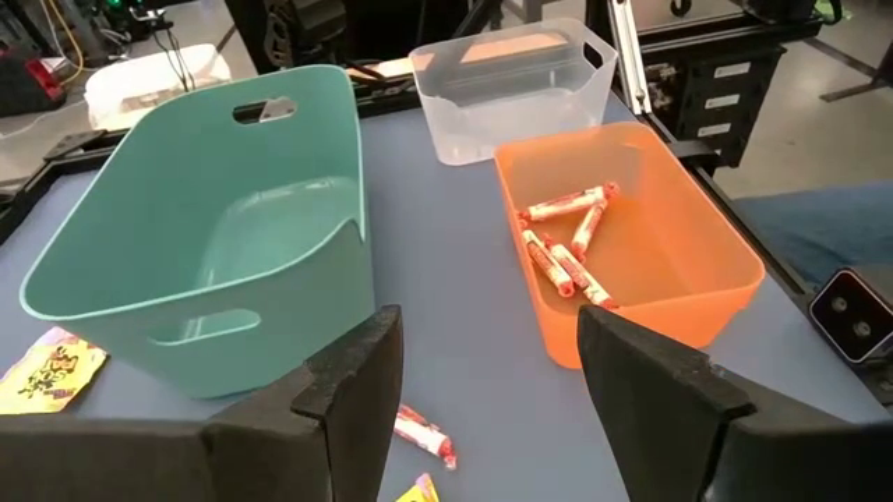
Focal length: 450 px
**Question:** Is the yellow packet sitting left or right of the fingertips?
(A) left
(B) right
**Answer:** A

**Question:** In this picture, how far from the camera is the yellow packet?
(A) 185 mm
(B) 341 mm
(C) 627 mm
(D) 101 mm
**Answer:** B

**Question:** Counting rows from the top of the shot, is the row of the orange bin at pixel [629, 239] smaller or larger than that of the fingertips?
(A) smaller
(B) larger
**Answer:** A

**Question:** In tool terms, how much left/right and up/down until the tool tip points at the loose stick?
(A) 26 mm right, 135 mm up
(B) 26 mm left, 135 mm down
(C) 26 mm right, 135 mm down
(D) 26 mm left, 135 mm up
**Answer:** B

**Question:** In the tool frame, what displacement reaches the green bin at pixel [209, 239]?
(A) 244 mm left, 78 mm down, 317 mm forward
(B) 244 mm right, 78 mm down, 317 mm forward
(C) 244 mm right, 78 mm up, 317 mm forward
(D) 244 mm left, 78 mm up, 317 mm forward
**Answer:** A

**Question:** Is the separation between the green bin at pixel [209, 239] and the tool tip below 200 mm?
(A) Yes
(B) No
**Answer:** B

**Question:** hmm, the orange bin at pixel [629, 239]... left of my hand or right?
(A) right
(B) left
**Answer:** A

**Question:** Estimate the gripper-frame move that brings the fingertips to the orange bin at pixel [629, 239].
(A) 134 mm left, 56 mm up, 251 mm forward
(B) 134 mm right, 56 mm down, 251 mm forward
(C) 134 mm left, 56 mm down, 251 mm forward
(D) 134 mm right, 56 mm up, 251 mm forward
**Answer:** B

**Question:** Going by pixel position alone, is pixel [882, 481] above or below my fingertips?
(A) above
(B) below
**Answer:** B

